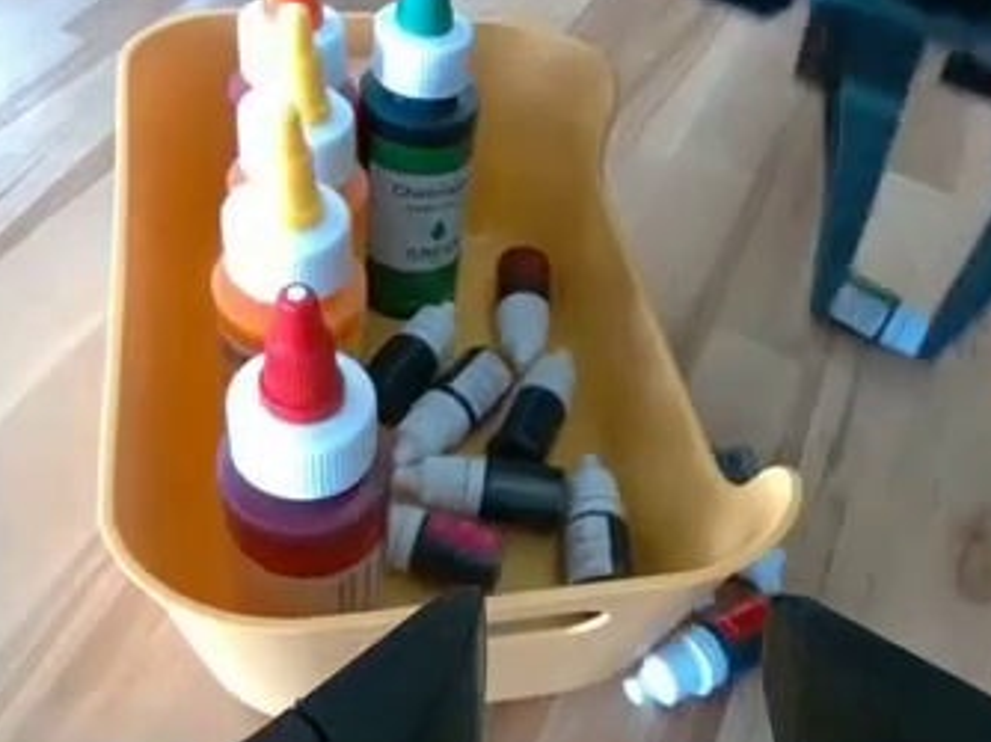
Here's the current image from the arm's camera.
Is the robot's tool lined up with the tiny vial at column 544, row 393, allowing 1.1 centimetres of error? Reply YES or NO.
NO

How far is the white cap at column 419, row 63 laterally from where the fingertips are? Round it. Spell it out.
left five centimetres

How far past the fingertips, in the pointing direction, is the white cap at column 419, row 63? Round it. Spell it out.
seventeen centimetres

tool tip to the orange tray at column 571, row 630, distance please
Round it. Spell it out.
nine centimetres

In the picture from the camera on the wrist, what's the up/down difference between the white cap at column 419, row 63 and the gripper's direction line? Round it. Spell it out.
up seven centimetres

